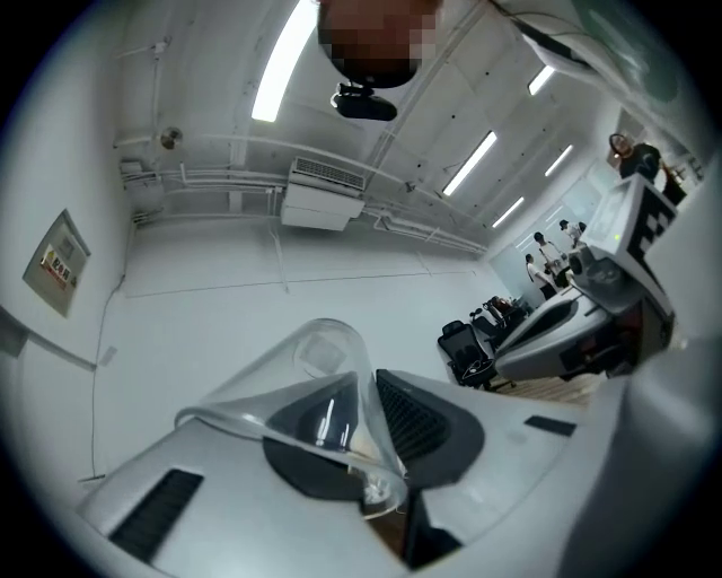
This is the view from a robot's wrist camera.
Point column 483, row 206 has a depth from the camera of 3642 millimetres.
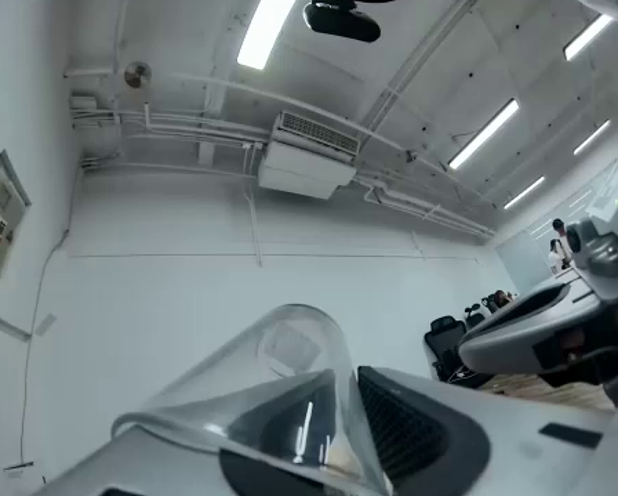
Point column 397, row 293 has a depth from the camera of 2263 millimetres.
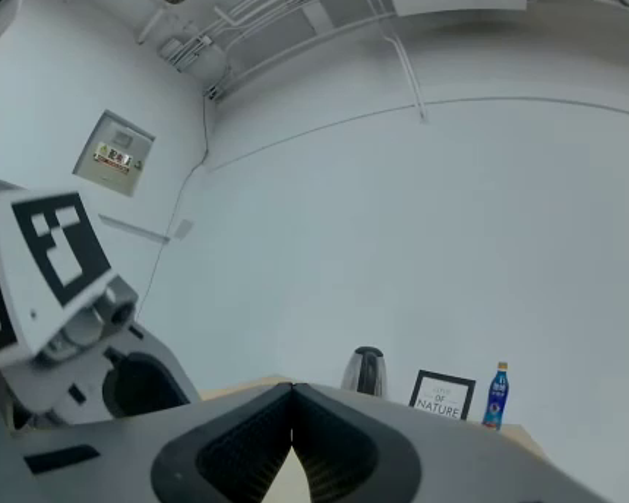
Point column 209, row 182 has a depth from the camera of 1664 millimetres.
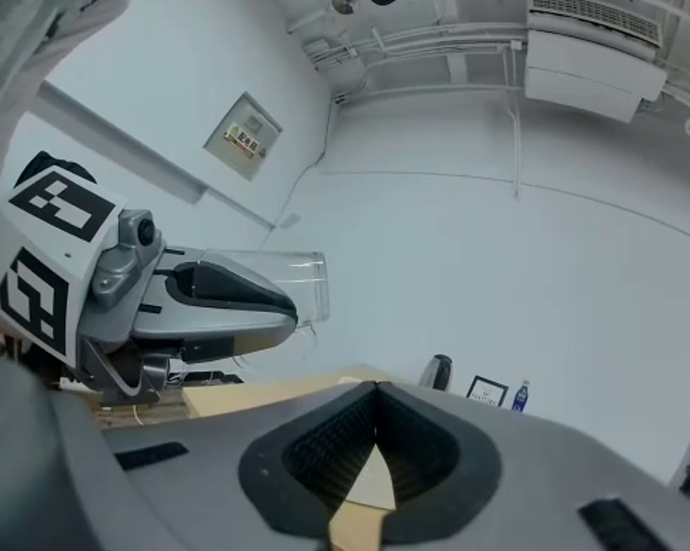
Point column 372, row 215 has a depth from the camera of 1509 millimetres.
